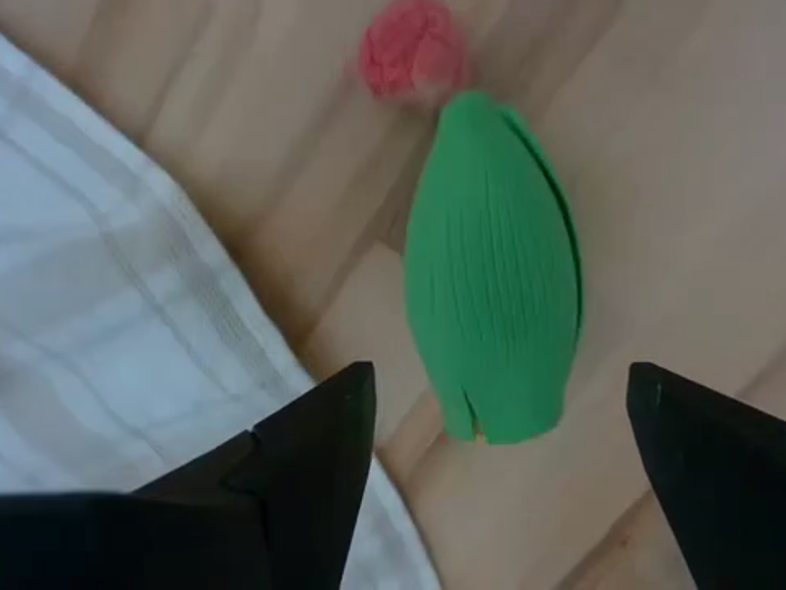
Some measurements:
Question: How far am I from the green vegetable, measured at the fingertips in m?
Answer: 0.030 metres.

